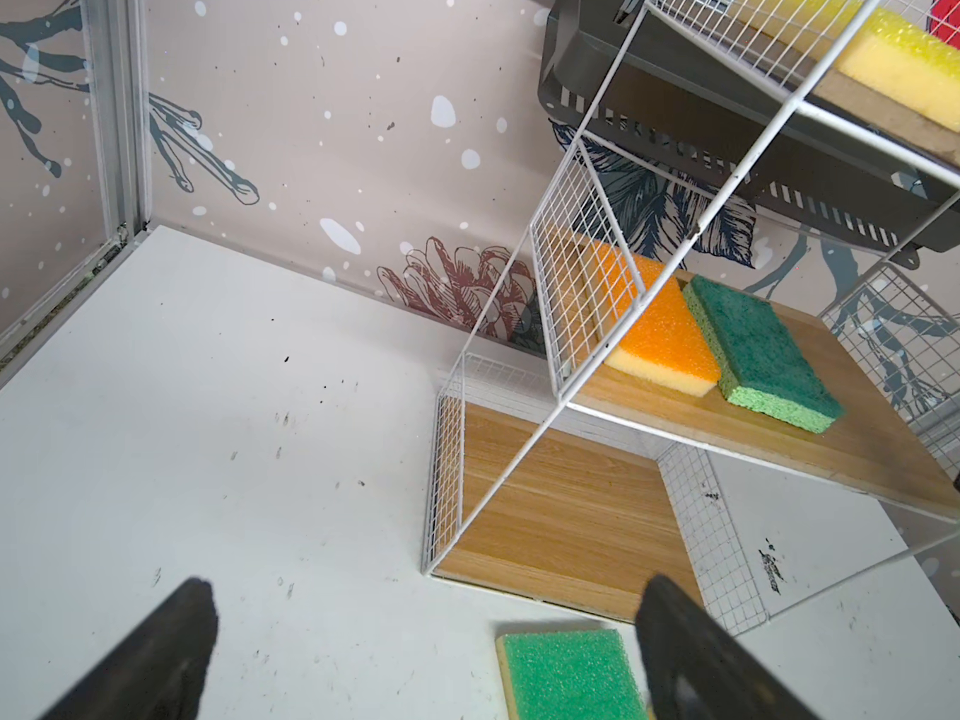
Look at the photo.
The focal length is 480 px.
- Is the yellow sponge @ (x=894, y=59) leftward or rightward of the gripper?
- Right
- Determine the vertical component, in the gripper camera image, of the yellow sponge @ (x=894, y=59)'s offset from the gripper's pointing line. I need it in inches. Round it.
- 4 inches up
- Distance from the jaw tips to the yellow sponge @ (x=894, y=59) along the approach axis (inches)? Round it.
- Approximately 6 inches
